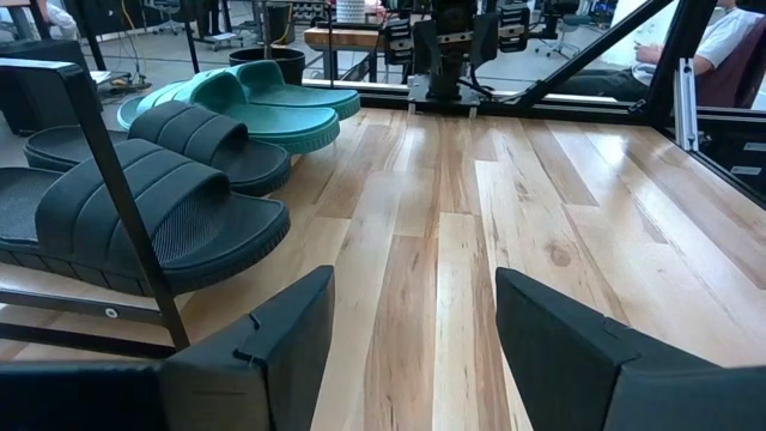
Find which of the black slide at 184,127 and the ribbed strap at 80,231 is closer to the robot's fingertips. Answer in a sentence.
=> Of the black slide at 184,127 and the ribbed strap at 80,231, the fingers are closer to the ribbed strap.
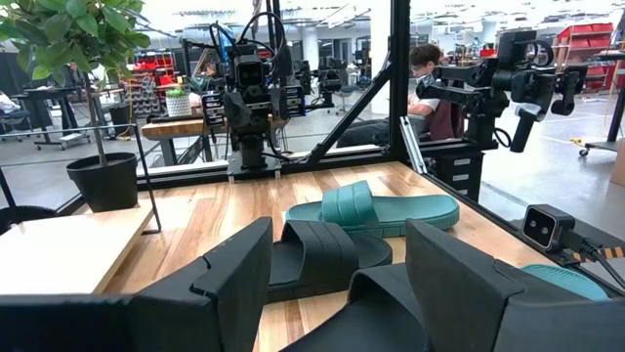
Find which of the teal strap at 348,210 and the black slide at 317,254 is closer to the robot's fingertips. Answer in a sentence.
=> Of the teal strap at 348,210 and the black slide at 317,254, the fingers are closer to the black slide.
